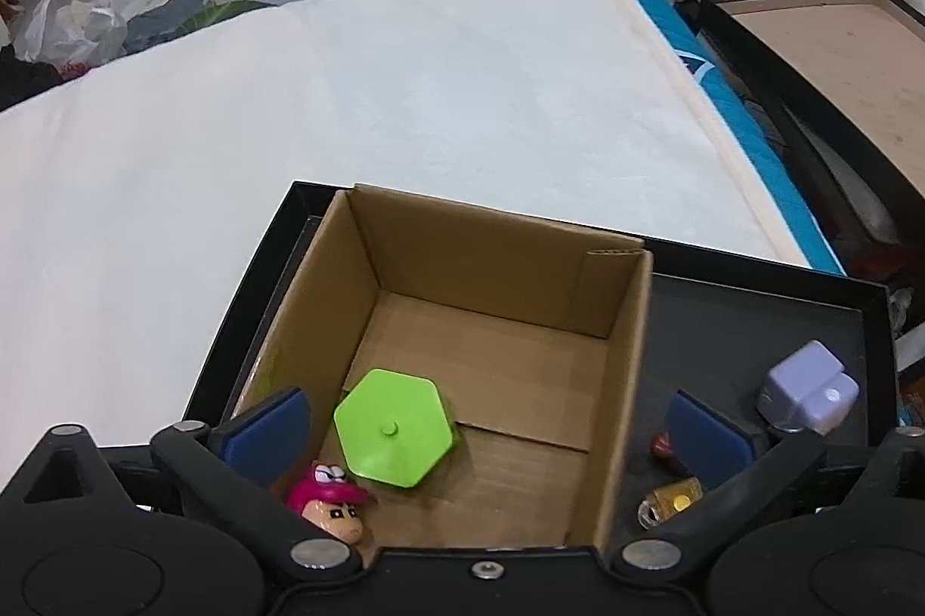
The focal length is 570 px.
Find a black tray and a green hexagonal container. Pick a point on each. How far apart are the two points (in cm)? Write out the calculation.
Black tray: at (725, 315), depth ≈ 34.2 cm
Green hexagonal container: at (394, 427), depth ≈ 24.9 cm
Difference across the image ≈ 20.1 cm
Depth difference = 34.2 − 24.9 = 9.3 cm
Distance = √(difference across the image² + depth difference²) = √(20.1² + 9.3²) = 22.1 cm
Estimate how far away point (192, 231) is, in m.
0.385
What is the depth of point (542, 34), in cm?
49.1
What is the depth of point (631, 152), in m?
0.418
